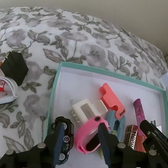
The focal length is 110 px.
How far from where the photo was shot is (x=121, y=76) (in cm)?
21.5

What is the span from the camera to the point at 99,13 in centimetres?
36.0

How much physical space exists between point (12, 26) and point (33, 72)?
0.640 ft

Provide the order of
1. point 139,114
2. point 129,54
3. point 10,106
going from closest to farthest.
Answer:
point 10,106 → point 139,114 → point 129,54

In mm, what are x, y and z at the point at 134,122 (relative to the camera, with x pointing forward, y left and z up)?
(203, -111, -80)

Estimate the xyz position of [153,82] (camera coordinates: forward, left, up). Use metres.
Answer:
(0.282, -0.213, 0.013)

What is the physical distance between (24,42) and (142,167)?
30.1 cm

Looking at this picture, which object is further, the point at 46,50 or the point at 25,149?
the point at 46,50

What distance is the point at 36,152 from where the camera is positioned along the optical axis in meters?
0.06

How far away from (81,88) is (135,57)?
0.696ft

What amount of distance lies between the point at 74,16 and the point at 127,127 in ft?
1.19

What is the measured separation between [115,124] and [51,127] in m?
0.11

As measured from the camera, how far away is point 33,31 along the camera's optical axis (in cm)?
23.9

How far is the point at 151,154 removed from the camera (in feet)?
0.19

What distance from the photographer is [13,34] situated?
0.22 metres

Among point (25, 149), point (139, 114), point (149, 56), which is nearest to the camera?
point (25, 149)

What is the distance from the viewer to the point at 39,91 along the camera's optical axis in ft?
0.60

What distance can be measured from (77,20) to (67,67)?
8.31 inches

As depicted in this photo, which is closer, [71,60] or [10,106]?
[10,106]

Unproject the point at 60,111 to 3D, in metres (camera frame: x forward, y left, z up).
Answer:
(0.176, 0.041, -0.047)

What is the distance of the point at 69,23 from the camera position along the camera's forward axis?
0.946 feet

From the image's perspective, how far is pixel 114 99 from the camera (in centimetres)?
18.9

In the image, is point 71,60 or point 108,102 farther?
point 71,60
